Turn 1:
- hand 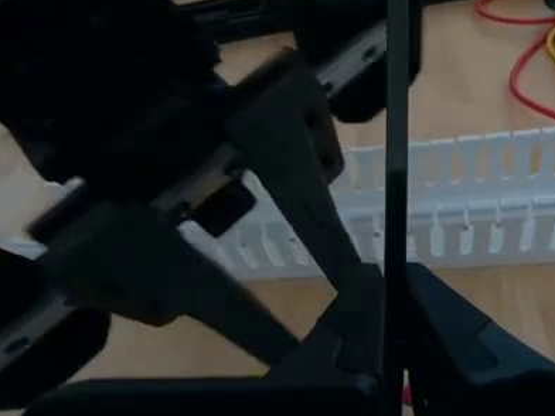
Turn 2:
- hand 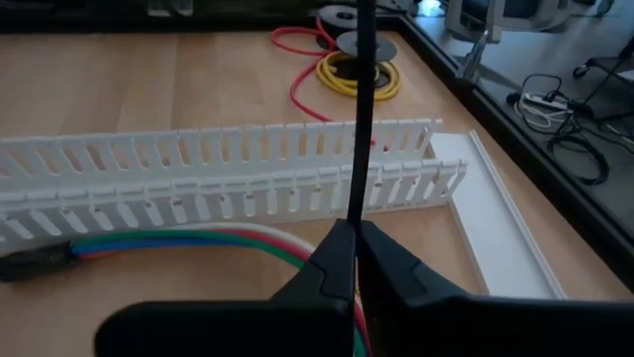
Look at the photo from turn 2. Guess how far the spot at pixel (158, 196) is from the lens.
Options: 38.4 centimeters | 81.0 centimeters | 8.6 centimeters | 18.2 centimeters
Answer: 18.2 centimeters
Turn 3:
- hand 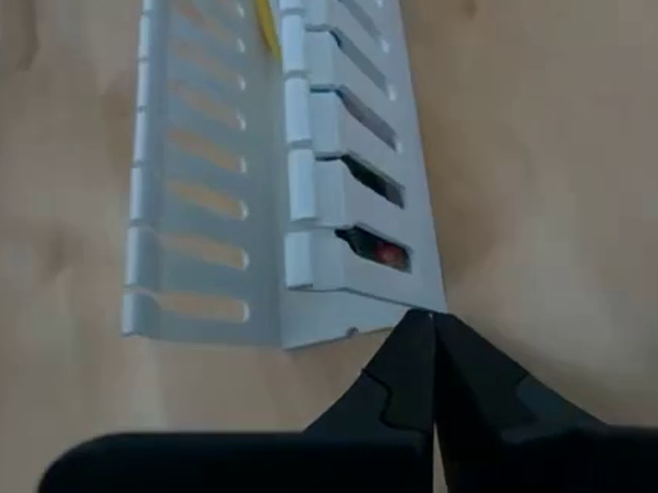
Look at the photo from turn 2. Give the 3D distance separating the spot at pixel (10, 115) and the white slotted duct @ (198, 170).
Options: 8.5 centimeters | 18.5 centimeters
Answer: 18.5 centimeters
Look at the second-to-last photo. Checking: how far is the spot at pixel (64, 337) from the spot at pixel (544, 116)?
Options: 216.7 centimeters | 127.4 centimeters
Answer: 216.7 centimeters
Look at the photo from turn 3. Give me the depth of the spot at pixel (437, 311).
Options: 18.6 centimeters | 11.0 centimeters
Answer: 11.0 centimeters
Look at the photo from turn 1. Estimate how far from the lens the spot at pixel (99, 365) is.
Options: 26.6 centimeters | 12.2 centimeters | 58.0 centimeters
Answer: 26.6 centimeters
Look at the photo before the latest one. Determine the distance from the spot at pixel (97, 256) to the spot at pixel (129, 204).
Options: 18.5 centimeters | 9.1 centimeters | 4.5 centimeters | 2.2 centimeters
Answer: 4.5 centimeters
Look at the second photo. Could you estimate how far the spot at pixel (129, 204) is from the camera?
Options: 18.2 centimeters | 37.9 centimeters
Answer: 18.2 centimeters
